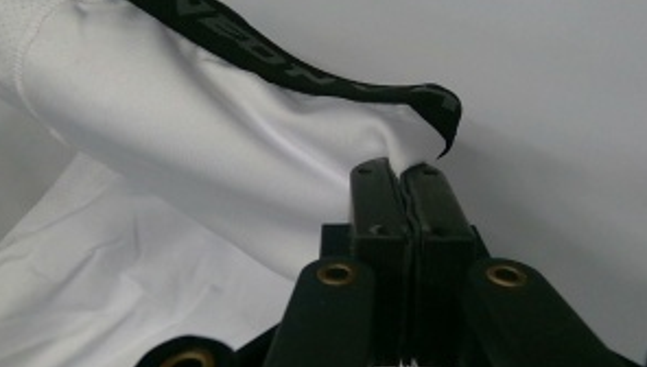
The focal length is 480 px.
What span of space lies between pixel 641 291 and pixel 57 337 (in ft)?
0.773

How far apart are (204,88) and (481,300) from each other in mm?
103

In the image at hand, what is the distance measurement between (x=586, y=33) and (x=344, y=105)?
0.154m

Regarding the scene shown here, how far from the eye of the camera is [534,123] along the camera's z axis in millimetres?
199

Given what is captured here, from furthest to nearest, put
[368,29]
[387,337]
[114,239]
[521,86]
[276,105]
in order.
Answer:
[368,29] → [114,239] → [521,86] → [276,105] → [387,337]

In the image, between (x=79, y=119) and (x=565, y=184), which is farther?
(x=565, y=184)

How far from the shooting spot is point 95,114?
5.65 inches

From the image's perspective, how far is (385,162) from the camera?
0.359 ft

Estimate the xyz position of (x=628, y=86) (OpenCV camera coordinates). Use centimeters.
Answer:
(13.0, -4.1, 19.3)

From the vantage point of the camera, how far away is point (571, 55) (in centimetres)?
21.0

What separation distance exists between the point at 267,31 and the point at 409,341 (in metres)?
0.246

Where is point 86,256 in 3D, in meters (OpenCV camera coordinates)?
(-0.111, 0.034, 0.230)

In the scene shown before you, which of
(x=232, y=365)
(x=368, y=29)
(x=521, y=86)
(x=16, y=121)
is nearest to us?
(x=232, y=365)

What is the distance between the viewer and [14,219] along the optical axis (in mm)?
280

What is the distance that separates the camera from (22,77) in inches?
5.80

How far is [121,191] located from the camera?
24.8 cm

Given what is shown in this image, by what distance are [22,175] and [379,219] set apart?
290 mm

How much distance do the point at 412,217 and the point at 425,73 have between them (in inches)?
6.49

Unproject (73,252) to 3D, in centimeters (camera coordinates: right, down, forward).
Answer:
(-11.9, 3.3, 23.3)

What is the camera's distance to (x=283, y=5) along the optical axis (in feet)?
0.975

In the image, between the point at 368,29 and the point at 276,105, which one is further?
the point at 368,29

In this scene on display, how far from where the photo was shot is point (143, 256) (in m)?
0.227

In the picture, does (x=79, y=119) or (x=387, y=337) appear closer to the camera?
(x=387, y=337)
